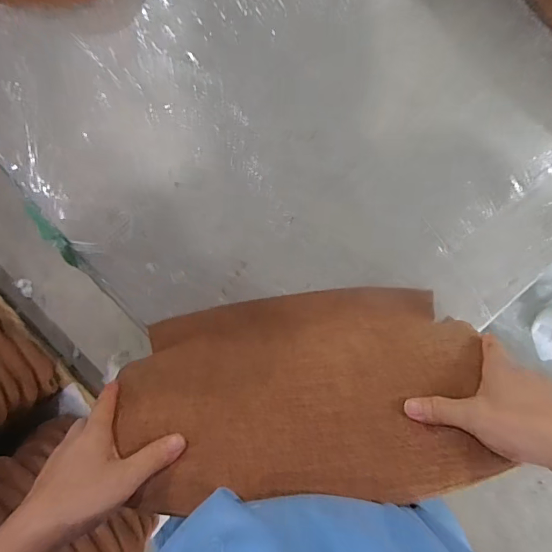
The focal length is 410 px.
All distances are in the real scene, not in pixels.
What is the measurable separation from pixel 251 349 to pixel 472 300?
293 millimetres

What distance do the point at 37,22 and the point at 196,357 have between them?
473 millimetres

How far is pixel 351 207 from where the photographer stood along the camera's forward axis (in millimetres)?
534

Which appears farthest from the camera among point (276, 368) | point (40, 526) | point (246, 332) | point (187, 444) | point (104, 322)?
point (104, 322)

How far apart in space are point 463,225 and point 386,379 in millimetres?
229

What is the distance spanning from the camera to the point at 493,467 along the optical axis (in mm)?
356

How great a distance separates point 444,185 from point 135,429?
17.95 inches

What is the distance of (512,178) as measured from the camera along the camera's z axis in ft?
1.678

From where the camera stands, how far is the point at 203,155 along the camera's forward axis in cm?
53.9

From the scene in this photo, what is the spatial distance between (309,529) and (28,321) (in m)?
1.349

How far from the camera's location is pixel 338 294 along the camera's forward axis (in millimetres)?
546

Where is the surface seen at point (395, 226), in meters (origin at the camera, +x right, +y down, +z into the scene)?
(0.155, -0.064, 0.532)

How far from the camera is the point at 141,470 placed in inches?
14.82

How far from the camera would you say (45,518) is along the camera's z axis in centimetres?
32.5

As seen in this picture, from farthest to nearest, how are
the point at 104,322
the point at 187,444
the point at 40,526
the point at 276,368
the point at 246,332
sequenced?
the point at 104,322 > the point at 246,332 > the point at 276,368 > the point at 187,444 > the point at 40,526

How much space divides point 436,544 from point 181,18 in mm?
608

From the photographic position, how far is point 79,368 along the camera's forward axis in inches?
54.31

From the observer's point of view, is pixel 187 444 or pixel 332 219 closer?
pixel 187 444

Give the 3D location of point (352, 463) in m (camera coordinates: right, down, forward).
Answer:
(0.069, 0.169, 0.370)

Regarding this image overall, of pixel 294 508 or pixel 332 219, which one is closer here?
pixel 294 508

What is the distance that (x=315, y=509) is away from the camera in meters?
0.322

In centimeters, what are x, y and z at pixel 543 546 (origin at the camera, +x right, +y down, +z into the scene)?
(83.7, 84.7, 128.6)
